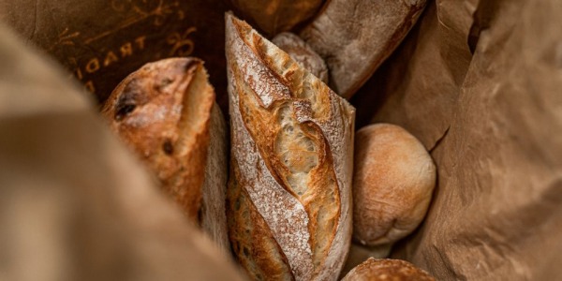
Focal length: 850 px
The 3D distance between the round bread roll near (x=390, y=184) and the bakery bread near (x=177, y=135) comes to 19.9 centimeters.
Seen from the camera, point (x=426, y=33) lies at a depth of 64.5 centimeters.
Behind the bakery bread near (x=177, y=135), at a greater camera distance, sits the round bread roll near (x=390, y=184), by 13.3 centimeters.
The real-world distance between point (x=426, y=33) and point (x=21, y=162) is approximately 34.3 centimeters.
